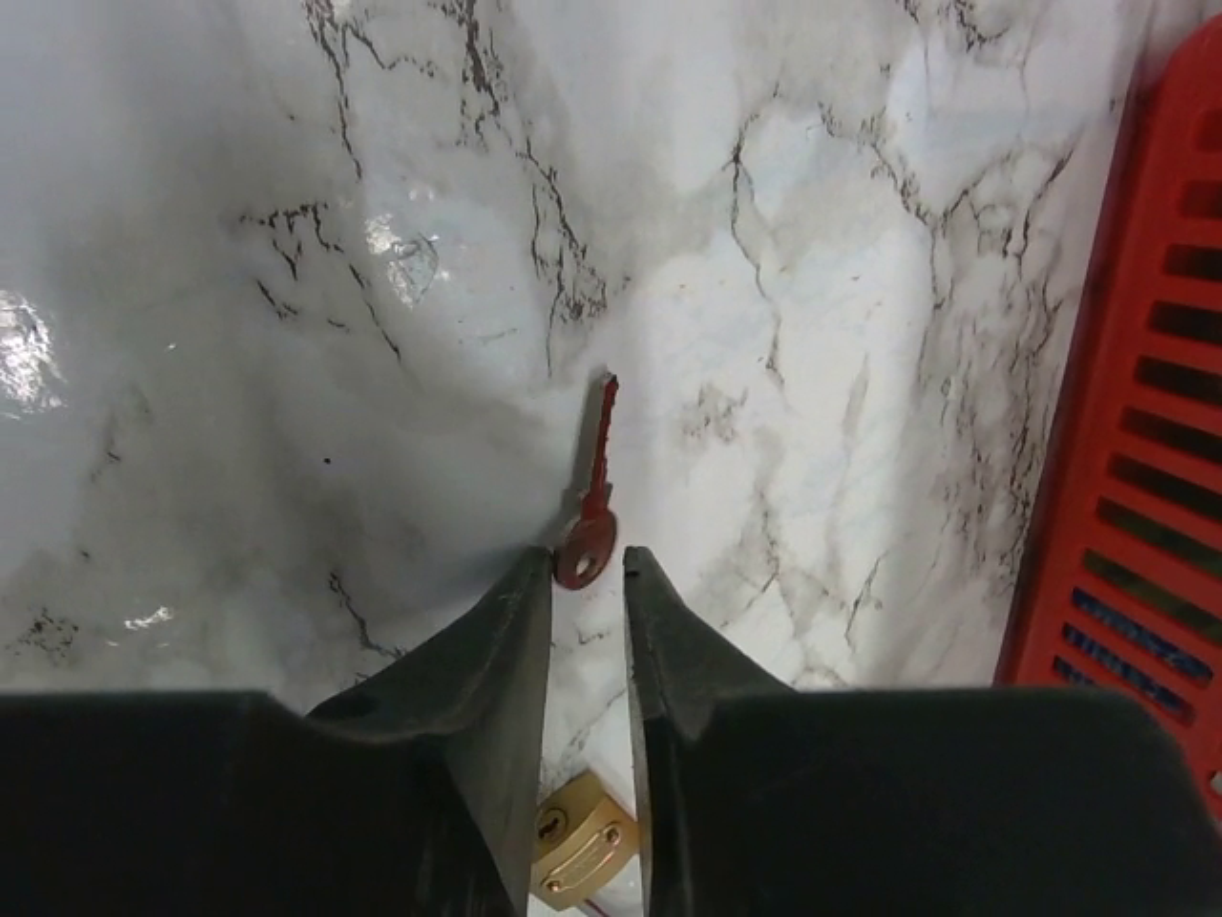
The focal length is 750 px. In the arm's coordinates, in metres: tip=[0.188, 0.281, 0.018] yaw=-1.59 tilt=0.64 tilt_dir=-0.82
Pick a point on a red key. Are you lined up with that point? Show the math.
Red key: pixel (594, 493)
Going straight down, the gripper lands at: (571, 546)
Offset right in the picture ≈ 0.006 m
Offset up in the picture ≈ 0.011 m
Picture right, in the arm's axes = (cos(yaw), sin(yaw)) = (cos(-1.59), sin(-1.59)) = (-0.019, -1.000)
Picture up, in the arm's axes = (-sin(yaw), cos(yaw)) = (1.000, -0.019)
Move = offset right * picture right + offset up * picture up = 0.006 * (-0.019, -1.000) + 0.011 * (1.000, -0.019) = (0.011, -0.006) m
Goal = tip + move = (0.188, 0.281) + (0.011, -0.006) = (0.199, 0.275) m
Distance to move = sqrt(0.011^2 + (-0.006)^2) = 0.013 m
Lined up (within 0.02 m)? 0.013 < 0.02, so yes
